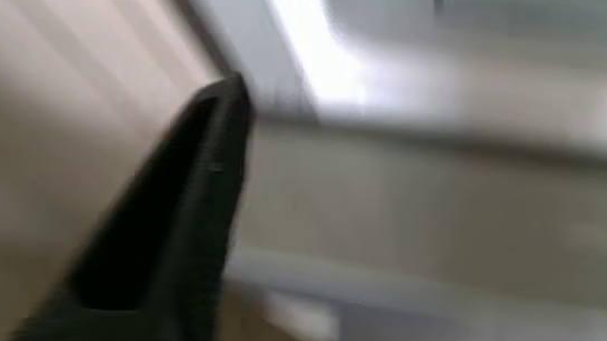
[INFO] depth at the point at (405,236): 11.3 inches.
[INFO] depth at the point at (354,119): 11.8 inches.
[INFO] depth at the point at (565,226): 10.9 inches.
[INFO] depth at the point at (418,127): 11.5 inches.
